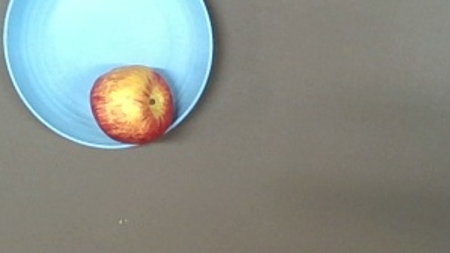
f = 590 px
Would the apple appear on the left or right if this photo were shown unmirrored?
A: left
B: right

A

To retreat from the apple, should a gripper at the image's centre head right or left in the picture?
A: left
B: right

B

